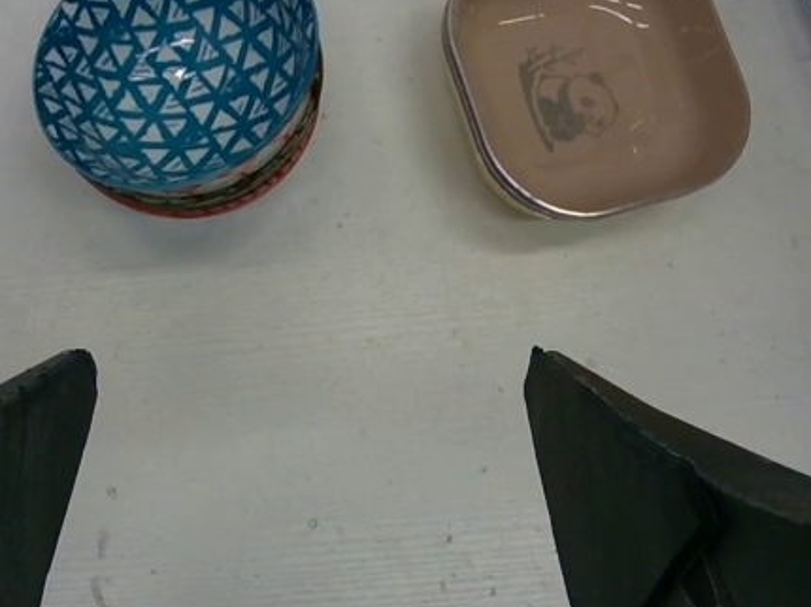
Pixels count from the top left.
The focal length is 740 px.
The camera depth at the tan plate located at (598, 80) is 0.396 m.
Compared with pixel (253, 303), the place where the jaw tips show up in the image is lower.
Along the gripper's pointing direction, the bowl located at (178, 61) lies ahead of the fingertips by 0.219 m.
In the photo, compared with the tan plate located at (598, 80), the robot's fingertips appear lower.
